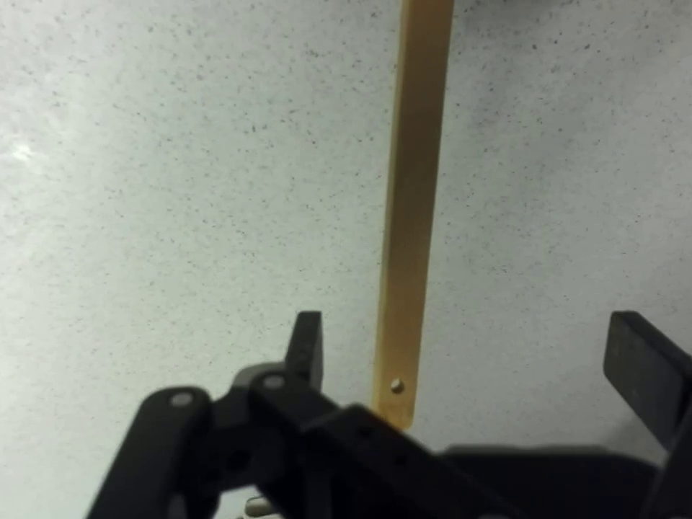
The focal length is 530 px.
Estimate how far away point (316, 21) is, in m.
0.248
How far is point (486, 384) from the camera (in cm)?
46.2
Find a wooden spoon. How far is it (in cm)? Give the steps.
Position in the image: (409, 237)
Opposite edges: (386, 211), (433, 215)
Span in pixels = sqrt((433 - 386)^2 + (215 - 211)^2) = 47 px
Real span: about 1.4 cm
Distance = focal length * real span / span in pixels = 530 * 1.4 / 47 = 15.8 cm
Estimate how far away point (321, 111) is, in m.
0.277
